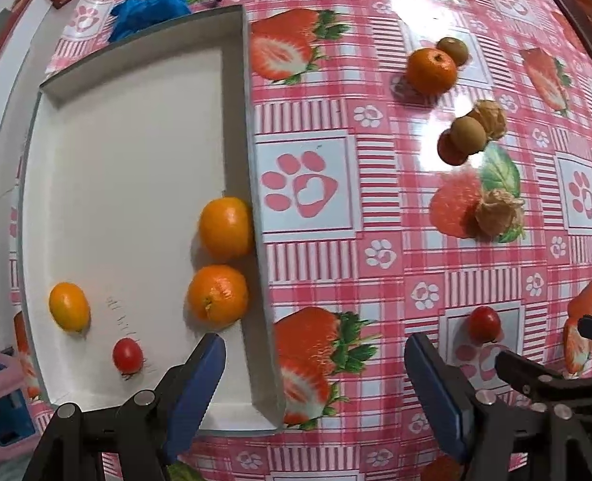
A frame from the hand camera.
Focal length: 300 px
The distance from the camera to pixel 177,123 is 20 centimetres.
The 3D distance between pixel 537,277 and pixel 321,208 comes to 18 centimetres.
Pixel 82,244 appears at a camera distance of 19 centimetres.
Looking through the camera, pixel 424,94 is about 18 centimetres away.
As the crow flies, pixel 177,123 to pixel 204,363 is 17 centimetres.
